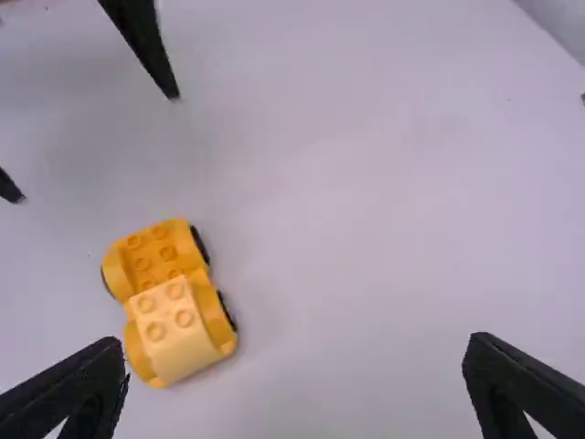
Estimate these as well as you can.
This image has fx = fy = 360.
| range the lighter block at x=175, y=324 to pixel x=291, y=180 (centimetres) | 13.3 |
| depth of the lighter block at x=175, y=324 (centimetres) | 18.7 |
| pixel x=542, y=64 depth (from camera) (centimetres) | 32.3 |
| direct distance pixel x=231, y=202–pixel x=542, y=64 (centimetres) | 30.7 |
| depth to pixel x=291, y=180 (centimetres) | 27.0 |
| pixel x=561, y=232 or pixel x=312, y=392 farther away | pixel x=561, y=232 |
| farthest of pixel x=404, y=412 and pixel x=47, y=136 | pixel x=47, y=136 |
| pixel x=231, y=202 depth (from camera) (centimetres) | 26.2 |
